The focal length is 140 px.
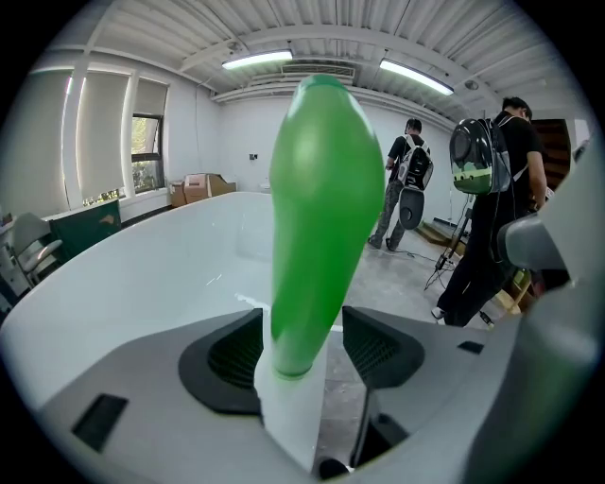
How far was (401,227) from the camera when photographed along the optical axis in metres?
1.463

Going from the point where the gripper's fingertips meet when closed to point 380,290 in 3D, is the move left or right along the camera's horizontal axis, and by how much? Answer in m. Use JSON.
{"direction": "right", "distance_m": 0.602}

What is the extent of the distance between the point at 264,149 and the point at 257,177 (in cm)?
65.9

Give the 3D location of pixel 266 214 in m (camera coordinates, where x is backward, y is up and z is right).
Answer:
(-0.969, 0.194, -0.255)

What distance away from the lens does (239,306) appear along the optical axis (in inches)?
25.34

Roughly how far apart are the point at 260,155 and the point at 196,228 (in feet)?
9.869

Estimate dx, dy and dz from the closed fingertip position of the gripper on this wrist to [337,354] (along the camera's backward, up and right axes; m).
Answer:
(-0.443, -0.474, 0.158)

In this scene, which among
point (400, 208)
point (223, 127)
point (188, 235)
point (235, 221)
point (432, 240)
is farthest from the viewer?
point (223, 127)

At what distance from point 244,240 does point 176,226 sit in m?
0.529

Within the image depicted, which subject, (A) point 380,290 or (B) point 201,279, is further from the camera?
(A) point 380,290

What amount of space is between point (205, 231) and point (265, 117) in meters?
3.255

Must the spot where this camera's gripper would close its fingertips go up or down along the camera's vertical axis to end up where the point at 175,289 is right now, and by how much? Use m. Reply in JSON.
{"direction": "down", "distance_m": 0.166}

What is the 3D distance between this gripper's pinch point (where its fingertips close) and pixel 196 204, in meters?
0.813

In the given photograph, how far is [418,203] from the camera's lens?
46.87 inches

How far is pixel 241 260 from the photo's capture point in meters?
0.972

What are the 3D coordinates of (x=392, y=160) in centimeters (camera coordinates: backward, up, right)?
(-131.1, 91.7, 101.3)

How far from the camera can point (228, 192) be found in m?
2.366

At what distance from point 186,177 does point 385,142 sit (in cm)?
376.2

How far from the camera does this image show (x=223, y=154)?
117.70 inches

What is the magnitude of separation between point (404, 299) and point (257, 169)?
11.706 ft

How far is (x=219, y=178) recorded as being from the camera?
81.50 inches

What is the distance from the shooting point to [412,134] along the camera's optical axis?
1.060 metres

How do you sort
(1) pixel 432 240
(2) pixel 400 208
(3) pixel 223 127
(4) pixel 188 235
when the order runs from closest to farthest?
(4) pixel 188 235 → (2) pixel 400 208 → (1) pixel 432 240 → (3) pixel 223 127

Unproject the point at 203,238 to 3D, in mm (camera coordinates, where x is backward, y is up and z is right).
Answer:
(-704, 17, -553)

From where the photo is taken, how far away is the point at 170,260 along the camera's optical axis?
19.28 inches

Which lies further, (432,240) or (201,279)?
(432,240)

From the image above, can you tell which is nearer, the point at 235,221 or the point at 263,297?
the point at 263,297
